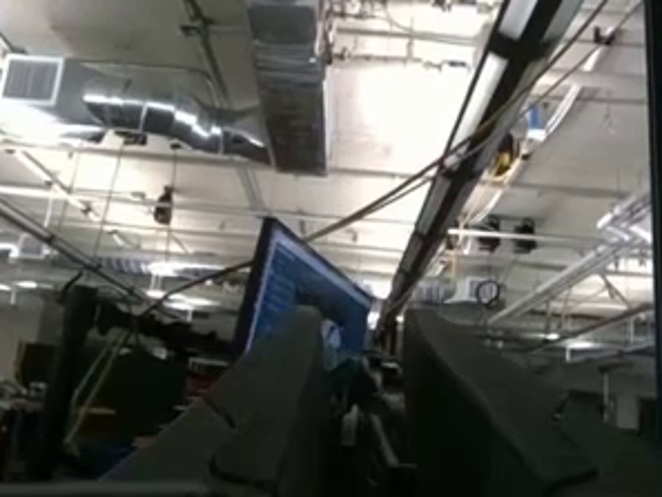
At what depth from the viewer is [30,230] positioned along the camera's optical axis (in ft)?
18.005

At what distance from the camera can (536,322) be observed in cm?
580.4

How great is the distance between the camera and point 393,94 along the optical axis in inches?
152.69

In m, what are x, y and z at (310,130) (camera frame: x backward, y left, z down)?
(-3.798, 0.110, -0.627)

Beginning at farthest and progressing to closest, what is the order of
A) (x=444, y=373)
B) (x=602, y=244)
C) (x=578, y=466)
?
(x=602, y=244)
(x=444, y=373)
(x=578, y=466)

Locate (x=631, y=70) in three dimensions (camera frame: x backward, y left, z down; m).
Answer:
(-3.504, -1.450, -0.864)

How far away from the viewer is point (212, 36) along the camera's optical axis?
3601 millimetres

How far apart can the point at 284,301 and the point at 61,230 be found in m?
4.972

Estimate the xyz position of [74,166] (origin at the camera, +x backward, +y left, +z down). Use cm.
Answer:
(-529.9, 192.4, -61.9)

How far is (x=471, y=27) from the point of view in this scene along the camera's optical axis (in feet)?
10.853

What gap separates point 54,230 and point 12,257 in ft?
1.354

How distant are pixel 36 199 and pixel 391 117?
3071mm

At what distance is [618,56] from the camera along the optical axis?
134.56 inches

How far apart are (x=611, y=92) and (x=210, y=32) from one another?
6.761ft

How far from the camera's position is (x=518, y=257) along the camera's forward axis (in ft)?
18.830

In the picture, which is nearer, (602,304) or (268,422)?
(268,422)

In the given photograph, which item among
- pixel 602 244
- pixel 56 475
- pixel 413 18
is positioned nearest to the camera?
pixel 56 475

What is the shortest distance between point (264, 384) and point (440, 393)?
2.2cm

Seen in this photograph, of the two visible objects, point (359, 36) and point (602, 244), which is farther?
point (602, 244)

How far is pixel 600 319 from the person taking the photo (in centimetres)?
567.9

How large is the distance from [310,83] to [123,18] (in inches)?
40.01

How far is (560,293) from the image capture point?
5765mm

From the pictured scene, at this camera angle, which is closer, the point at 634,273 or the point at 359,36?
the point at 359,36
